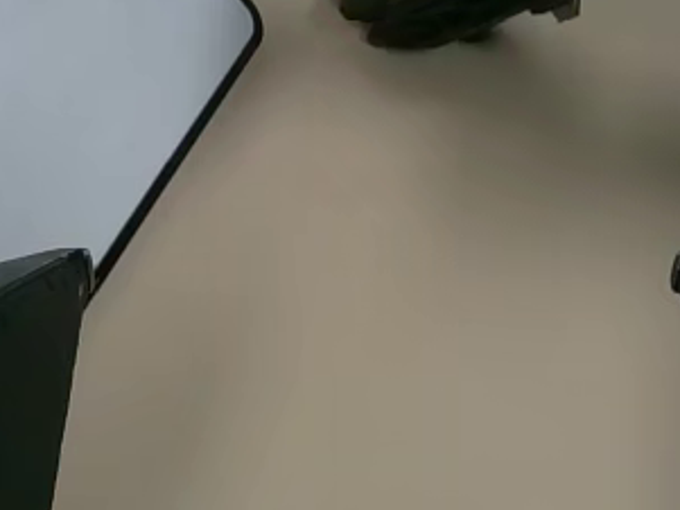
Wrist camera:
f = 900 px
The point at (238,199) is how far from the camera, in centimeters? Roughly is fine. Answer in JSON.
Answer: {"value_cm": 32}
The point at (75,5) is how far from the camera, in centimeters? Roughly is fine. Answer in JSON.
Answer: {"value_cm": 30}
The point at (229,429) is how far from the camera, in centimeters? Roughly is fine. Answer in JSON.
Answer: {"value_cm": 26}
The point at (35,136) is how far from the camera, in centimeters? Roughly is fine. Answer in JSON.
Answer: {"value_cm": 27}
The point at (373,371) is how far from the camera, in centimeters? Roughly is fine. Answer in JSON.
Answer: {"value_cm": 28}
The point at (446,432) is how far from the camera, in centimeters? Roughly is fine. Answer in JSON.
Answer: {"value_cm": 27}
